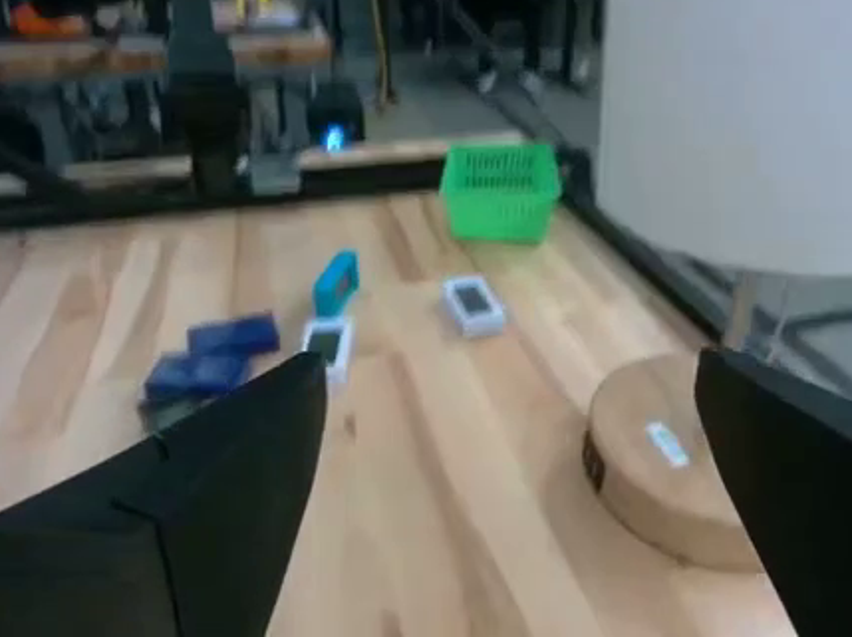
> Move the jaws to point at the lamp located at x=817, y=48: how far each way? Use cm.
right 10.0 cm, up 5.3 cm
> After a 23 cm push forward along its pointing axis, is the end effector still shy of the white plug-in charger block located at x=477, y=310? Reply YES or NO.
YES
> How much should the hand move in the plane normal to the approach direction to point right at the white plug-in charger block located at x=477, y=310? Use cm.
left 0.1 cm, down 14.5 cm
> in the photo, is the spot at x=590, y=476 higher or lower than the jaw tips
lower
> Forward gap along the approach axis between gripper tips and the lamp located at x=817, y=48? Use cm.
11.8 cm
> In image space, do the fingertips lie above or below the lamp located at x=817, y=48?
below
